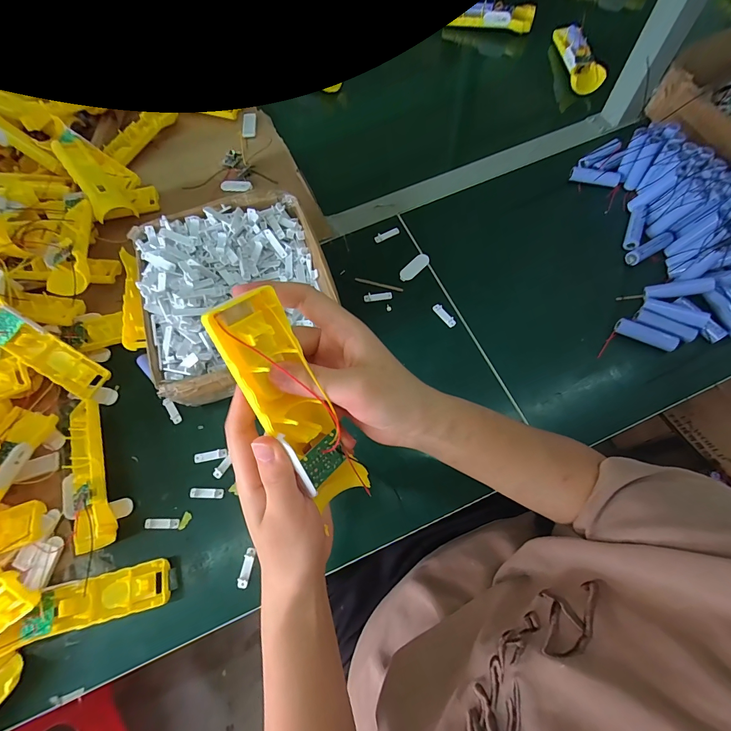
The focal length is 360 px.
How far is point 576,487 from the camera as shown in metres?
0.289

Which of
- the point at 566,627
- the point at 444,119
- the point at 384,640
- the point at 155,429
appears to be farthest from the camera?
the point at 444,119

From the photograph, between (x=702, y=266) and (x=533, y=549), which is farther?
(x=702, y=266)

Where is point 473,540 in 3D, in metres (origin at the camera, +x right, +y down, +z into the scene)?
(0.128, 0.207, 0.406)

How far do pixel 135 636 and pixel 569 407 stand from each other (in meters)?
0.516

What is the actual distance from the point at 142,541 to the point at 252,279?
31.9cm

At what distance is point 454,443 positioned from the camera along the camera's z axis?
248 millimetres

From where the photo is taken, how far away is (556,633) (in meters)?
0.228

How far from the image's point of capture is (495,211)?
60.5 centimetres

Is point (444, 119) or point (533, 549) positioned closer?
point (533, 549)

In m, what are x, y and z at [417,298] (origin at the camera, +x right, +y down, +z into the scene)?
(0.070, -0.087, 0.477)

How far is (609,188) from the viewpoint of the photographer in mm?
515

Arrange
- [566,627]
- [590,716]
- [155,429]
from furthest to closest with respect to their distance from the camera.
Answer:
1. [155,429]
2. [566,627]
3. [590,716]

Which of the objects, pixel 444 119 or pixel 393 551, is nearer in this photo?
pixel 393 551

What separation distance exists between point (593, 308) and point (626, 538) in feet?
1.010

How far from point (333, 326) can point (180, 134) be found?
0.618 m

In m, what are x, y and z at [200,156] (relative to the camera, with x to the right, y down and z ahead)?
(-0.271, -0.343, 0.622)

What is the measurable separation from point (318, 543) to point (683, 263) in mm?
510

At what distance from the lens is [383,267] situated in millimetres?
502

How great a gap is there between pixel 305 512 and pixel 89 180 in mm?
593

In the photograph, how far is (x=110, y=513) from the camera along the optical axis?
14.96 inches

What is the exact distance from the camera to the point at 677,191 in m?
0.435

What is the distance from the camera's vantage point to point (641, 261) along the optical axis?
0.454 meters
